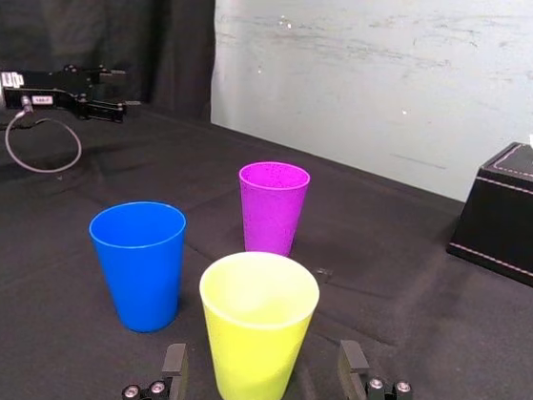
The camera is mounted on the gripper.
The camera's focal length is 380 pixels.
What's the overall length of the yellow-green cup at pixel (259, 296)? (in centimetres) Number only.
9.1
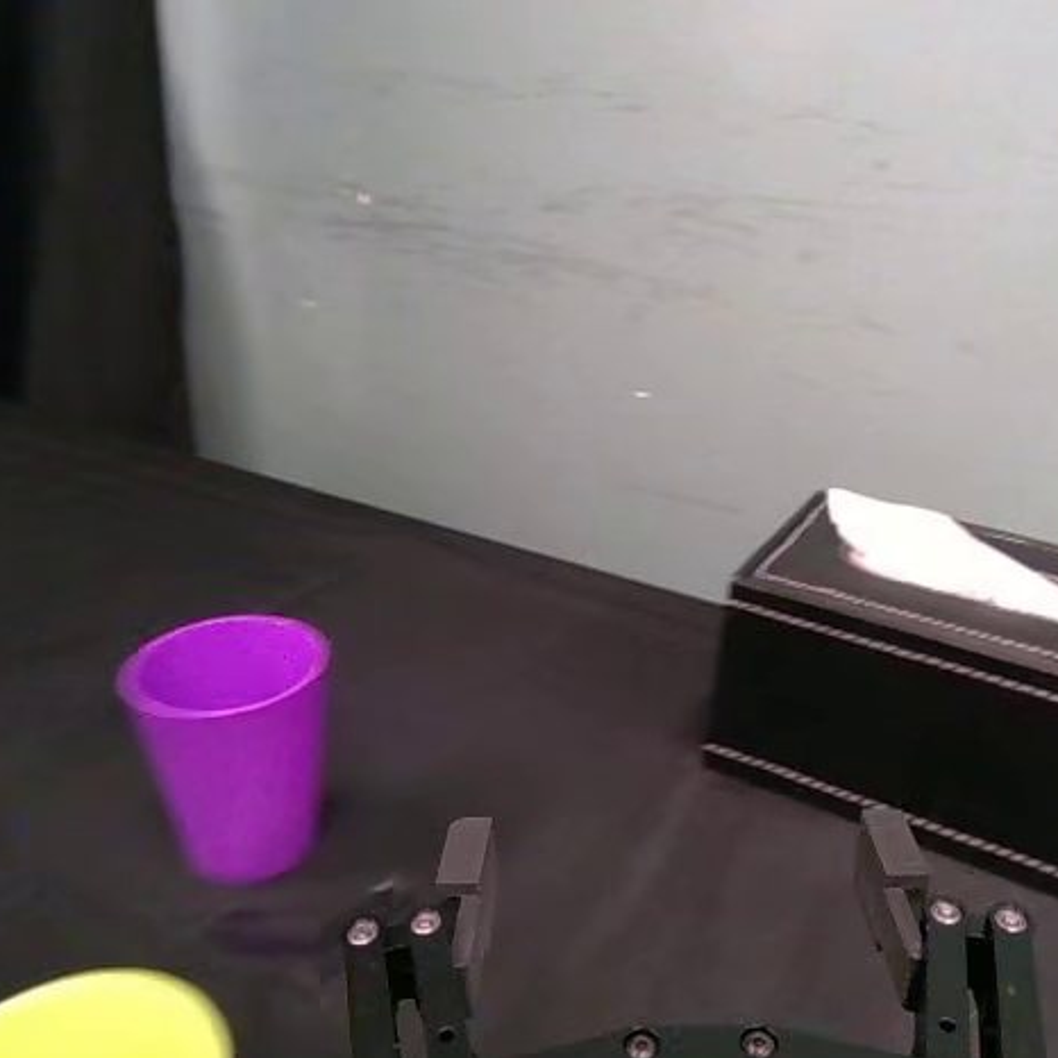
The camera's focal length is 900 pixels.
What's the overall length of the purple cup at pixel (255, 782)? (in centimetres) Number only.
9.6
